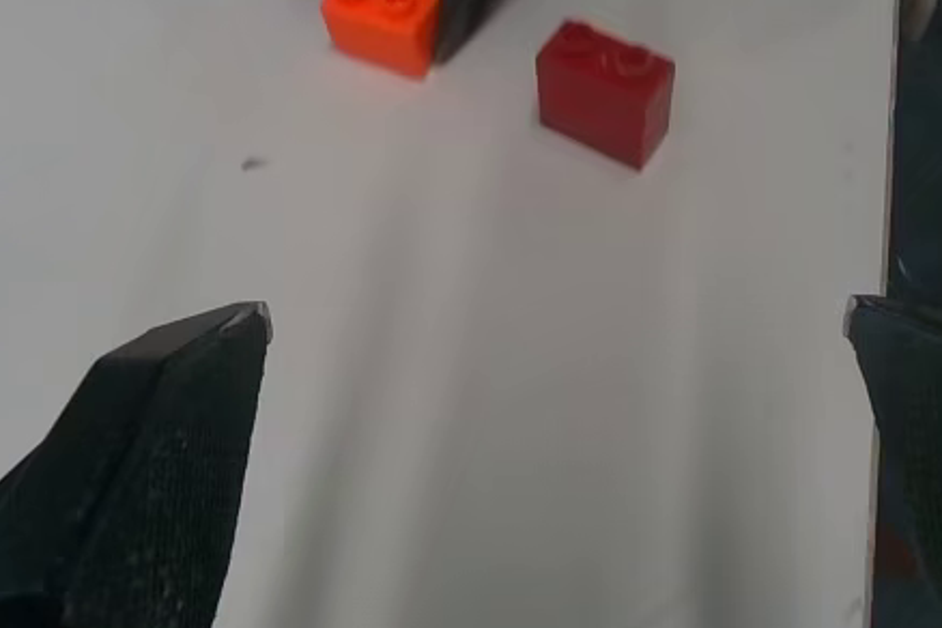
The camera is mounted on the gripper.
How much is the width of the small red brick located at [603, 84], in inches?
1.4

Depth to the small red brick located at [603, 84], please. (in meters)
0.206

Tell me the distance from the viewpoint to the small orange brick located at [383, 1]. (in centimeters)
23.6

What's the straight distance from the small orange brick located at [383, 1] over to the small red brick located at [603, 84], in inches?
2.8

